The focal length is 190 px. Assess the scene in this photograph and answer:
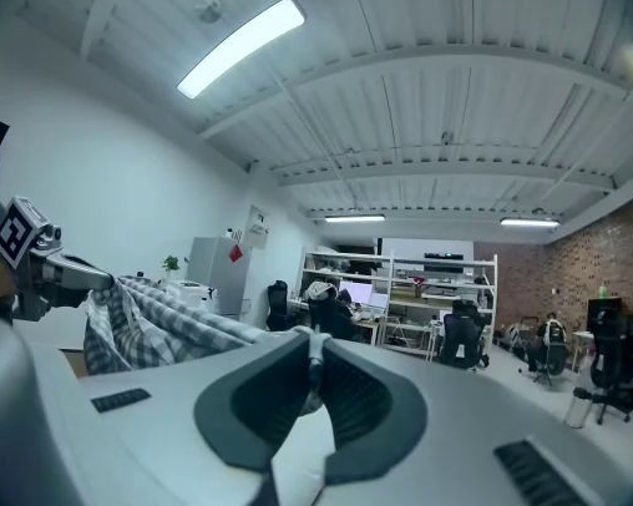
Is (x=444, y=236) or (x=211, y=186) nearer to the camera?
(x=211, y=186)

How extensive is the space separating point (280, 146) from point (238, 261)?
1599 mm

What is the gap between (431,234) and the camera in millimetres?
3563

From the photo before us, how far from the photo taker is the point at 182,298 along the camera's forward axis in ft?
3.715

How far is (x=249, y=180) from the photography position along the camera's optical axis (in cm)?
261.0

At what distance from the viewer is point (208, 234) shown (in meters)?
2.186

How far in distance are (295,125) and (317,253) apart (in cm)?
267.8

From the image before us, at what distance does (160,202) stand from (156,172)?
12.73 inches

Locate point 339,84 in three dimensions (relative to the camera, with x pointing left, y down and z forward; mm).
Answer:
(-202, -1478, 1285)

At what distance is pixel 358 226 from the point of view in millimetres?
4320

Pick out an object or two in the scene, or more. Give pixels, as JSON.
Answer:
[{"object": "cloth", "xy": [162, 314]}, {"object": "pale hem", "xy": [300, 453]}]

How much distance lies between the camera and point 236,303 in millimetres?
2004

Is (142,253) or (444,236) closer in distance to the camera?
(142,253)

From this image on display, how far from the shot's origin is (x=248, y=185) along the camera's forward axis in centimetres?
257.4

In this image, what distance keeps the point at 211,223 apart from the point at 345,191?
2282 mm

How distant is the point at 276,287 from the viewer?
3.012 meters

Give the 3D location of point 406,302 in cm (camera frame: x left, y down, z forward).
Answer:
(-157.2, 86.7, 303.0)

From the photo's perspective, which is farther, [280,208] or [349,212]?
[349,212]
